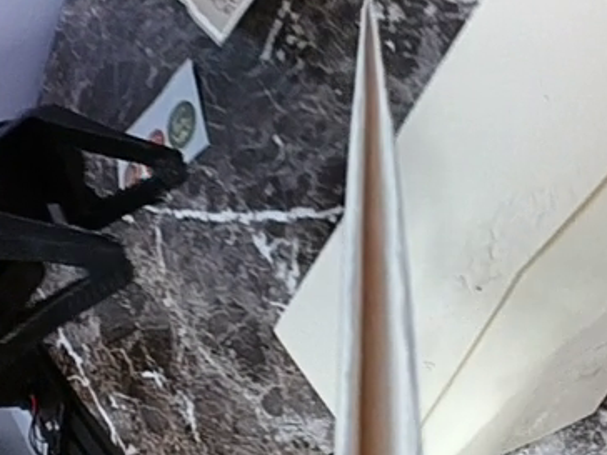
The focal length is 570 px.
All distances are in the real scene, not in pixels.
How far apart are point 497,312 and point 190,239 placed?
20.5 centimetres

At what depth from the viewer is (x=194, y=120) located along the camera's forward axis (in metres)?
0.358

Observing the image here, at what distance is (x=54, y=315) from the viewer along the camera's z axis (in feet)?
0.618

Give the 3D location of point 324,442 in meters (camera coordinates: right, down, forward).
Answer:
(0.009, 0.103, 0.262)

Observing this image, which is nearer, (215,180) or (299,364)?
(299,364)

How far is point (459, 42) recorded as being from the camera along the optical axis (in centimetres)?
22.4

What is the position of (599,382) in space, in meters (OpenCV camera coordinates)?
(0.100, 0.055, 0.173)

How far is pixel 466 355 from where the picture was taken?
21.2cm

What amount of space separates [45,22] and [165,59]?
0.353m

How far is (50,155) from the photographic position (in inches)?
9.50

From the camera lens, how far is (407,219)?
0.776 ft

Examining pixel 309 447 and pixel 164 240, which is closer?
pixel 309 447

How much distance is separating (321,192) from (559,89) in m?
0.124

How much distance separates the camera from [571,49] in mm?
188

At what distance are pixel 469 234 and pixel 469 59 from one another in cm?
7.2

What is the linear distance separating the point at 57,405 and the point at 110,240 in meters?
0.373

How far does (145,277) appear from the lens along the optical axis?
0.387 metres

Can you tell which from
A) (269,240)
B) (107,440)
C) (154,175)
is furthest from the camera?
(107,440)

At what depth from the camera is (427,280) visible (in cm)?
22.7

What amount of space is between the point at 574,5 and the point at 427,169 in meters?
0.090

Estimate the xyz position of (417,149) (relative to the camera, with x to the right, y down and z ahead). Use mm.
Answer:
(48, -33, 236)

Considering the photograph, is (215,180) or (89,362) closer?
(215,180)

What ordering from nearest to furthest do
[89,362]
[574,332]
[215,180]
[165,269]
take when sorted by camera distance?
1. [574,332]
2. [215,180]
3. [165,269]
4. [89,362]
